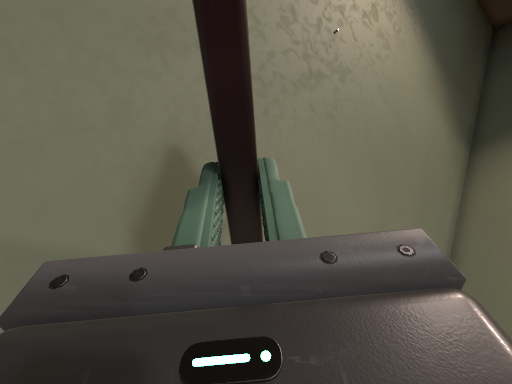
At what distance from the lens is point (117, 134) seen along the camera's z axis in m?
0.36

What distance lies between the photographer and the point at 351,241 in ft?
0.25

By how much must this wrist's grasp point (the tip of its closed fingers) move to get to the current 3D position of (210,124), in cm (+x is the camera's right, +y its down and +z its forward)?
(-6.3, -9.7, 26.3)

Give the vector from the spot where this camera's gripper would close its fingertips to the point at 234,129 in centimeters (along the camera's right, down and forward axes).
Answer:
(-0.1, -1.9, -3.5)

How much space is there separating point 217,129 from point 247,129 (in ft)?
0.05

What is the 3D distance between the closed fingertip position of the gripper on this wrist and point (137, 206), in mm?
250

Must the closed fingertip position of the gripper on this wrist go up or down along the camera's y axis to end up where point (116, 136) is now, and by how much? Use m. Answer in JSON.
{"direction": "up", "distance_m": 0.063}

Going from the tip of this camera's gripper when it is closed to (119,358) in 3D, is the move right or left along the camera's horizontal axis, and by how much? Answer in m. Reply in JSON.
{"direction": "left", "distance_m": 0.017}

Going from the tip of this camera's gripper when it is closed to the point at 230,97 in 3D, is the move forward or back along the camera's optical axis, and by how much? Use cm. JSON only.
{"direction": "back", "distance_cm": 4.3}

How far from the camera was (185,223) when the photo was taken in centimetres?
10.8

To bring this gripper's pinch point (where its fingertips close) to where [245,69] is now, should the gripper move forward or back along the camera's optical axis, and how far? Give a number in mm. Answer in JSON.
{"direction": "back", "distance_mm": 48}

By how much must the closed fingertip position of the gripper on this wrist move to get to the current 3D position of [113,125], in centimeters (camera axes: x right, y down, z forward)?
(-18.0, -7.8, 19.3)

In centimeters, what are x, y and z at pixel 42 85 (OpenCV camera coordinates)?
(-25.6, -12.8, 32.1)

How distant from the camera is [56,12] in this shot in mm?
336

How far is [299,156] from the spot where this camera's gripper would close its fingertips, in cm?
36.6

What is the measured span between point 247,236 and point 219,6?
11.7cm

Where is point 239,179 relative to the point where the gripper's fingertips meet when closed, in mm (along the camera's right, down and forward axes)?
(1, 4, -20)

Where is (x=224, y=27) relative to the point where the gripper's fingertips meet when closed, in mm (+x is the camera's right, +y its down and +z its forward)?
(-3, -54, -57)

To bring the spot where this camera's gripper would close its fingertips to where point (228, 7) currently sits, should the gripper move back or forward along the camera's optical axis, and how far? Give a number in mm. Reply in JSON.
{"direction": "back", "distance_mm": 61}
